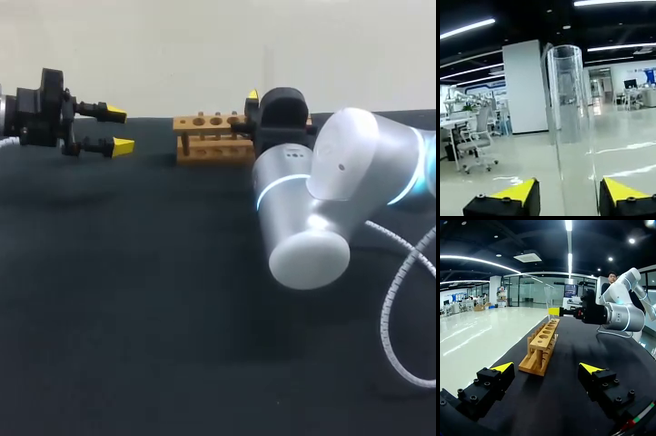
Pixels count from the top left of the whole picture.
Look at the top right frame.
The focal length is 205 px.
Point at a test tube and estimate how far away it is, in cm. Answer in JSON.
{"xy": [572, 152], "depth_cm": 9.4}
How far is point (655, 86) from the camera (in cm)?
561.8
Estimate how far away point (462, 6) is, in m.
2.782
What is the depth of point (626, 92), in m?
5.579
